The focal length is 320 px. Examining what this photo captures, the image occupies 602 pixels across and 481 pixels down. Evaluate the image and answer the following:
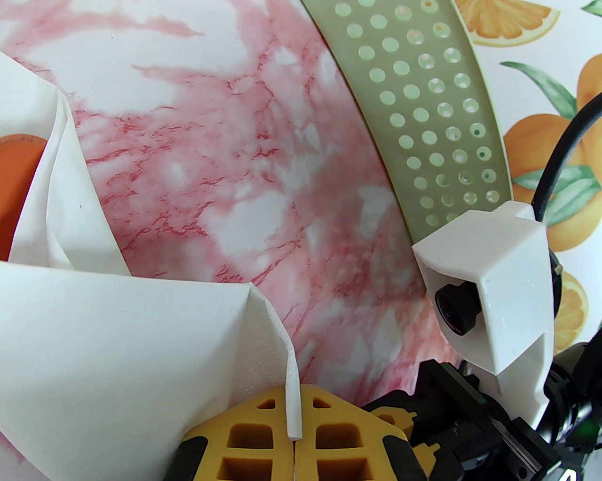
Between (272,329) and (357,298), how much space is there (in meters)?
0.090

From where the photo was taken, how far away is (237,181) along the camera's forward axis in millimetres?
106

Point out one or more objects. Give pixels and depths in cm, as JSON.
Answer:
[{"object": "white paper napkin", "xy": [117, 329], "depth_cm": 5.1}]

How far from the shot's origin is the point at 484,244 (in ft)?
0.250

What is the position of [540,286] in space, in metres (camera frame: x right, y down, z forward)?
(0.071, 0.013, 0.069)

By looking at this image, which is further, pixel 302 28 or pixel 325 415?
pixel 302 28

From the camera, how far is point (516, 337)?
0.071 metres

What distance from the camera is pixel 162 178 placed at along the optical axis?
0.084 m

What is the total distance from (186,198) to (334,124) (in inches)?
3.87

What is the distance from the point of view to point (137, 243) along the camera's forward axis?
0.254 ft

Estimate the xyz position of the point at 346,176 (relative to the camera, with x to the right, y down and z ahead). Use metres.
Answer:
(0.028, -0.034, 0.163)

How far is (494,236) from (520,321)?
2.6 cm

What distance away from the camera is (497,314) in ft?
0.224

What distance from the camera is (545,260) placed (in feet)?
0.221

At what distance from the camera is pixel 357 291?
0.536ft

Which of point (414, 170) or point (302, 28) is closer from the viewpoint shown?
point (302, 28)

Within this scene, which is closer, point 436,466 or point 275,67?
point 436,466

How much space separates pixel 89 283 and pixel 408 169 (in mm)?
188
